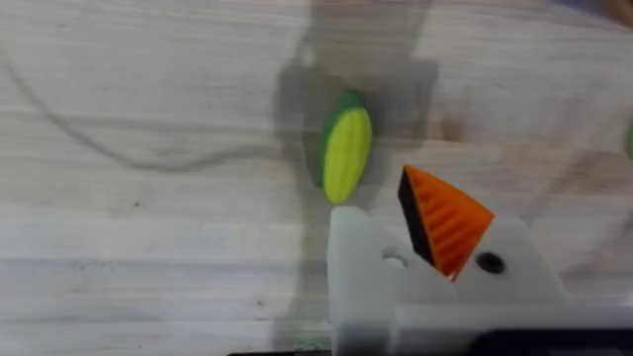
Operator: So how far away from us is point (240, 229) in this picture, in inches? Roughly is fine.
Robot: About 12 in.
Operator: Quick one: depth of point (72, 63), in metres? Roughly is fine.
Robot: About 0.23 m.
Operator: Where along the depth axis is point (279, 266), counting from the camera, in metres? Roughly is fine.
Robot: About 0.32 m.
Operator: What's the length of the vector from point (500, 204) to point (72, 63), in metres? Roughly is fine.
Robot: About 0.34 m.
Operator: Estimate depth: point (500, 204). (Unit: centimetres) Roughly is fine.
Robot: About 31 cm.
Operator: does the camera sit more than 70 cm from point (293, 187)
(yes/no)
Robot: No.
